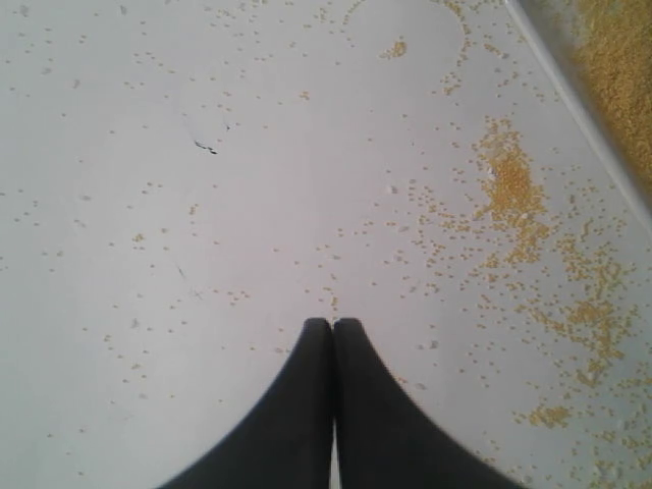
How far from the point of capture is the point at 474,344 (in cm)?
26.2

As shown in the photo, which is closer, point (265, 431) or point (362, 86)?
point (265, 431)

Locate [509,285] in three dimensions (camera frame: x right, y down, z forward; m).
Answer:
(0.097, 0.033, 0.265)

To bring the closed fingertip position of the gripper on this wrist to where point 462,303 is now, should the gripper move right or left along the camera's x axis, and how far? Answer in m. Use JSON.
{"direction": "right", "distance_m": 0.070}

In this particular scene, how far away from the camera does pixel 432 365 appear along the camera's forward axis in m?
0.261

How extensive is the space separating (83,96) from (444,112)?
0.659 feet

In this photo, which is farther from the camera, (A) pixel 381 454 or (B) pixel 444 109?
(B) pixel 444 109

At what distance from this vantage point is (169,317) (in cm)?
26.6

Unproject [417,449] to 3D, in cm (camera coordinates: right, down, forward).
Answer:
(1.2, 3.0, 6.7)

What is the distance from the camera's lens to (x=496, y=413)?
0.258 meters

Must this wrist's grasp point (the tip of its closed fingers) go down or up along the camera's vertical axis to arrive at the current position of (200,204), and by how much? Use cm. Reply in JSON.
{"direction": "up", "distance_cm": 4.2}

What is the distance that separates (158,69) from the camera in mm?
283

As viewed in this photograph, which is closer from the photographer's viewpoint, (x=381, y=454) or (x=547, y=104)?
(x=381, y=454)

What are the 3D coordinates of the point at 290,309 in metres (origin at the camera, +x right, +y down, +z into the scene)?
(-0.018, 0.046, 0.266)

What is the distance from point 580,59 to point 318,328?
0.805 ft

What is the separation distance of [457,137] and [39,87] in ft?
0.768

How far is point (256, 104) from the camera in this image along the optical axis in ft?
0.919

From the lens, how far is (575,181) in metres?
0.271

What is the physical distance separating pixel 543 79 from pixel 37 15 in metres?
0.287

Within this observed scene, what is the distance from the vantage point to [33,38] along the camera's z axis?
286 millimetres

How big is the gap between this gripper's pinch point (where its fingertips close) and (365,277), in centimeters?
14.9

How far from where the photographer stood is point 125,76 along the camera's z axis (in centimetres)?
28.3

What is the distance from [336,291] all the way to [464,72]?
0.460ft

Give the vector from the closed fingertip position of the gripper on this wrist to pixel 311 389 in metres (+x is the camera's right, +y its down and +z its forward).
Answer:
(-0.004, -0.004, -0.035)

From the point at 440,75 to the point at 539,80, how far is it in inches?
2.12
